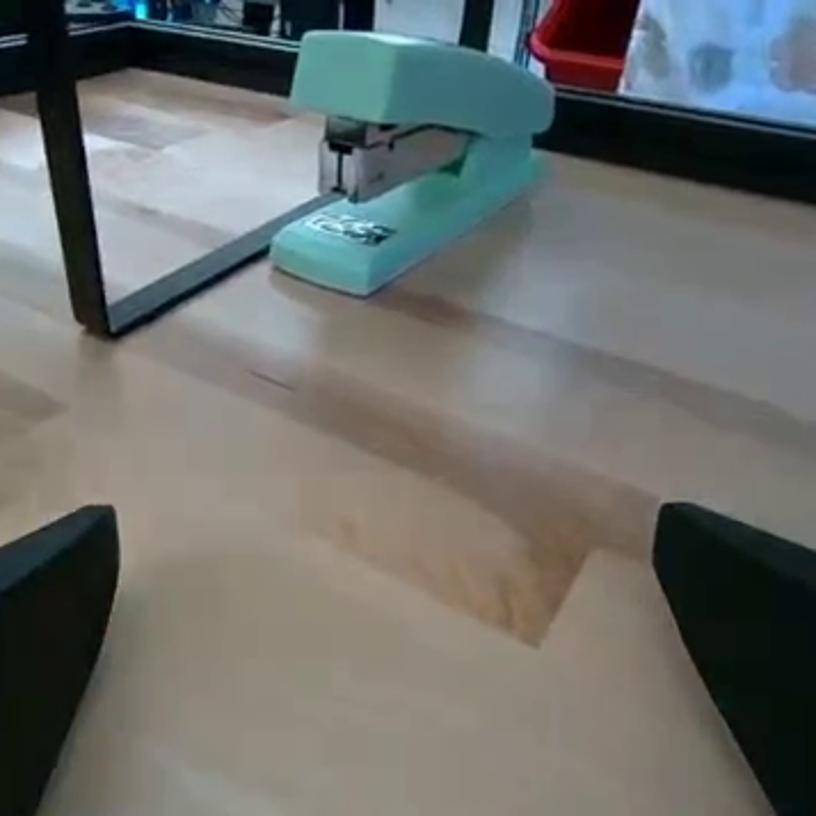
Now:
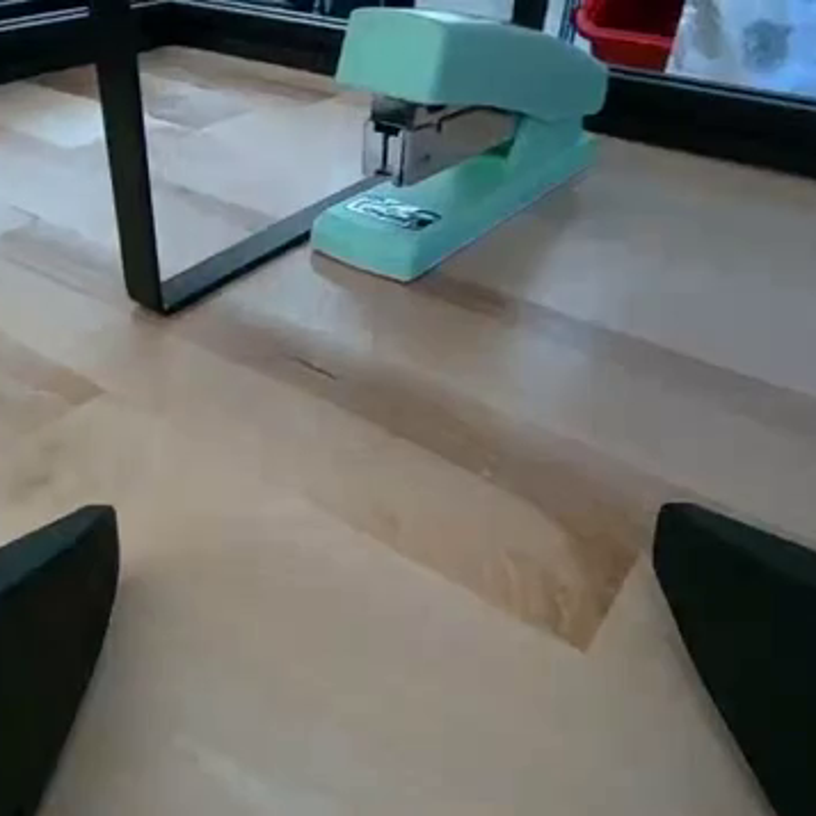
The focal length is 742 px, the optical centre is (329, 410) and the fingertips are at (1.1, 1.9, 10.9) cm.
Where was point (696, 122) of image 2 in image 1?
[643, 140]
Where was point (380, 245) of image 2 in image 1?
[337, 261]
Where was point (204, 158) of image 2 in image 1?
[165, 179]
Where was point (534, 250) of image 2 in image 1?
[490, 264]
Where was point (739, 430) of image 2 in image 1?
[695, 435]
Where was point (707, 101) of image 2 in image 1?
[655, 120]
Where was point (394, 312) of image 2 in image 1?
[352, 326]
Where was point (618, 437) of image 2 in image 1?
[579, 444]
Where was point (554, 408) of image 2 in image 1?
[513, 417]
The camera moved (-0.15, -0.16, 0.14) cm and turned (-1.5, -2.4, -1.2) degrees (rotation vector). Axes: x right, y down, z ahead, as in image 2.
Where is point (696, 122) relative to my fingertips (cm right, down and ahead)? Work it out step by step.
Same point in image 1: (643, 140)
Lens distortion: small
Corrected for the turn = (643, 140) rotated by (1.5, 2.4, 1.2) degrees = (690, 120)
Disparity in x = 690 - 696 = -6 px, too small to triangulate
Depth ≈ 28.3 cm
Right of the camera ≈ 14.1 cm
Down from the camera ≈ -11.1 cm
From the fingertips = (right, down, depth) - fingertips = (14.1, -11.1, 28.3) - (1.1, 1.9, 10.9) = (13.0, -13.0, 17.4) cm
Between the fingers? no
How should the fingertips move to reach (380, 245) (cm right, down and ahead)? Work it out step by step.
Same point in image 1: (337, 261)
Lens distortion: small
Corrected for the turn = (337, 261) rotated by (1.5, 2.4, 1.2) degrees = (372, 241)
Disparity in x = 372 - 380 = -8 px, too small to triangulate
Depth ≈ 19.6 cm
Right of the camera = (x - centre x) · depth / focal length = (380 - 329) · 19.6 / 742 = 1.3 cm
Down from the camera = (y - centre y) · depth / focal length = (245 - 410) · 19.6 / 742 = -4.4 cm
From the fingertips = (right, down, depth) - fingertips = (1.3, -4.4, 19.6) - (1.1, 1.9, 10.9) = (0.2, -6.3, 8.7) cm
Between the fingers? no
